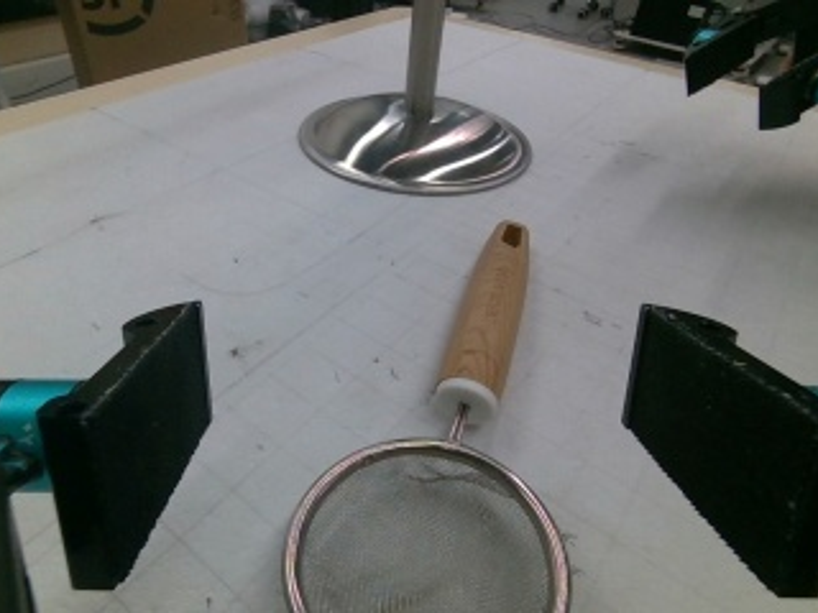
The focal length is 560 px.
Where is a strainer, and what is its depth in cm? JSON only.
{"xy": [425, 532], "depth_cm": 15.8}
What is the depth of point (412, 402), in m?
0.194
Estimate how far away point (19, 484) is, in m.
0.072
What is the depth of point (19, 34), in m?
2.127
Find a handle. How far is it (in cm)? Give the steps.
Location: (476, 358)
Endpoints: (460, 314), (515, 328)
Span in pixels = √((515 − 460)² + (328 − 314)²) = 57 px
True span ≈ 2.0 cm
Depth = focal length × true span / span in pixels = 560 × 2.0 / 57 = 19.6 cm
